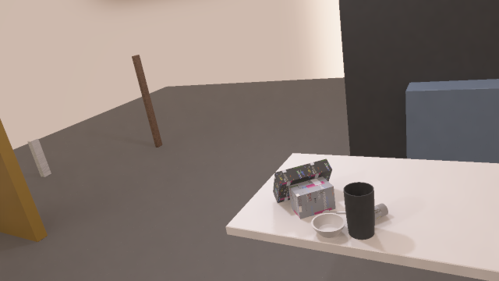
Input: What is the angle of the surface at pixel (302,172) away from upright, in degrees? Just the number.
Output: 56
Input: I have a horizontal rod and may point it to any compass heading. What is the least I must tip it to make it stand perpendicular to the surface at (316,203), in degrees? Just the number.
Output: 0
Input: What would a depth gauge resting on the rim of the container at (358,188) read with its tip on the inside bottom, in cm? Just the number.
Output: 12.2
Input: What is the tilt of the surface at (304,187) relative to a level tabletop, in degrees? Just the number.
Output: 0
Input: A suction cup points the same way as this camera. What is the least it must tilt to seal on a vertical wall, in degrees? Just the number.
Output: 20
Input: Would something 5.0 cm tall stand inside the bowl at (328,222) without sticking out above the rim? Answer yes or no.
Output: No
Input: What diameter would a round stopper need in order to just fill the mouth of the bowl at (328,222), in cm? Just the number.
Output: 7.8
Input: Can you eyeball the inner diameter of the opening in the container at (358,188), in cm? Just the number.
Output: 6.7
